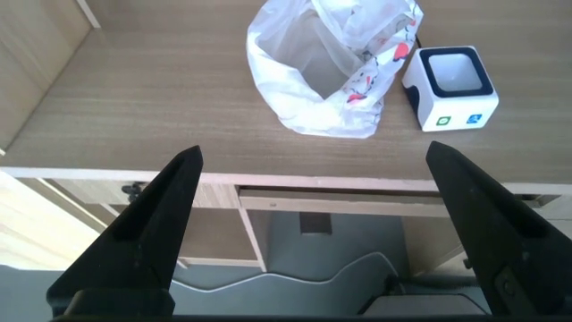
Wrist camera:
Any shopping bag in view?

yep

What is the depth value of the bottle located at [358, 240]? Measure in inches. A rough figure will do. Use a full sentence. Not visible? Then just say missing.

missing

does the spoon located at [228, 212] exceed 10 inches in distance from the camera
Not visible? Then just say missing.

missing

